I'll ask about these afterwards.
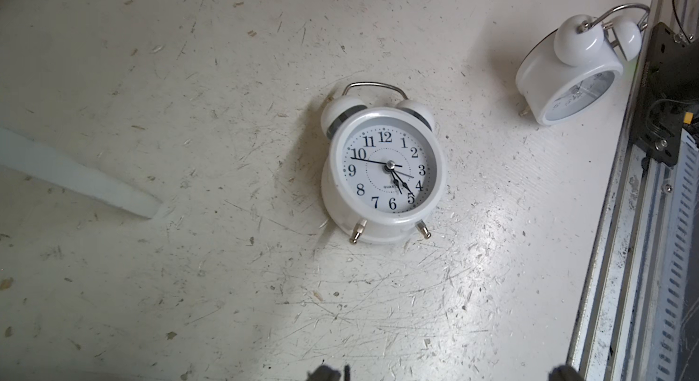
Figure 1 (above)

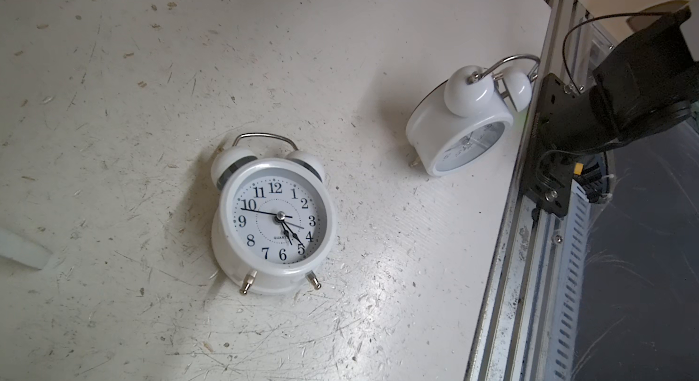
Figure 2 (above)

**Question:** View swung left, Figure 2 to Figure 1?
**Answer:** yes

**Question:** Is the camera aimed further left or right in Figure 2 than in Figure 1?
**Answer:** right

